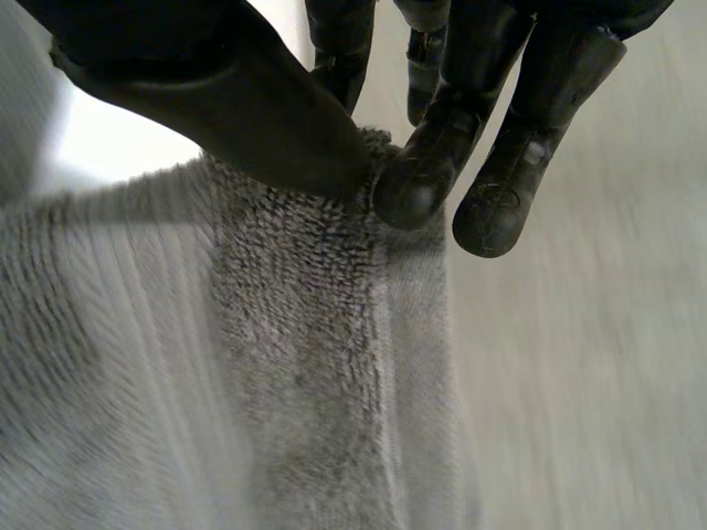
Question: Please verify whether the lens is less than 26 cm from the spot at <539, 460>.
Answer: No

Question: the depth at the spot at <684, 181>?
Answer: Around 50.5 cm.

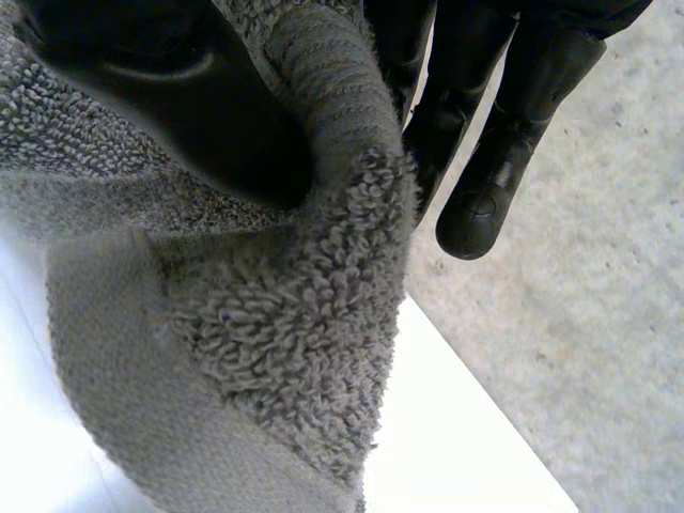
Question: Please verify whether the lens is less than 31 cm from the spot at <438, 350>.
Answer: No

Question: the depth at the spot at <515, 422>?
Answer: Around 66.1 cm.

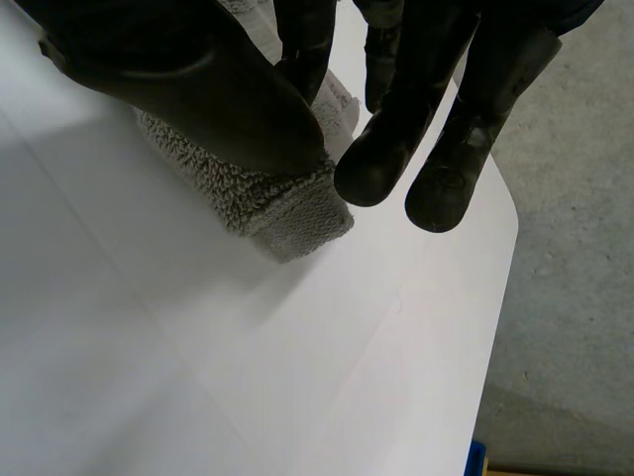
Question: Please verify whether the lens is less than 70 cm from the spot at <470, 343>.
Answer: Yes

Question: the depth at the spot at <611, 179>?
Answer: Around 51.3 cm.

